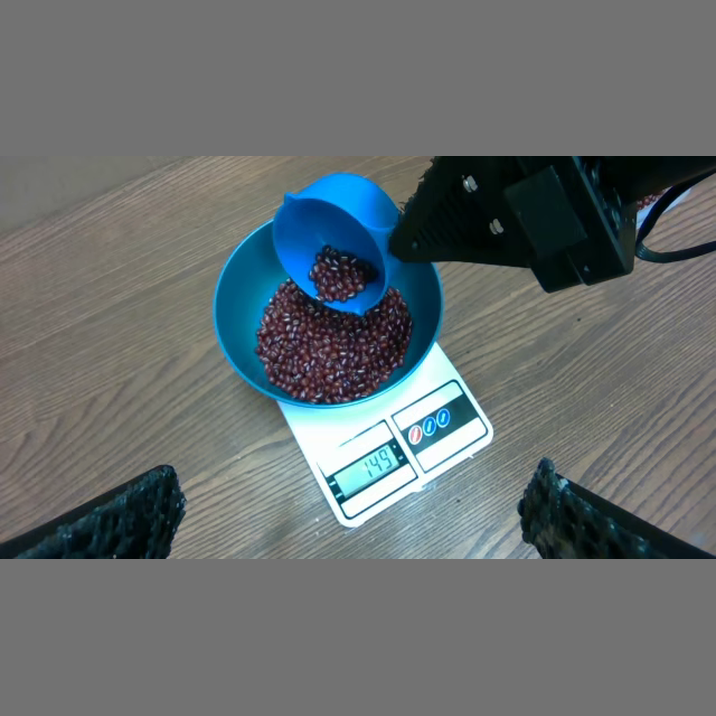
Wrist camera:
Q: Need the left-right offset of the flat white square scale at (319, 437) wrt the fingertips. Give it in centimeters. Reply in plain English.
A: About 3.4 centimetres to the left.
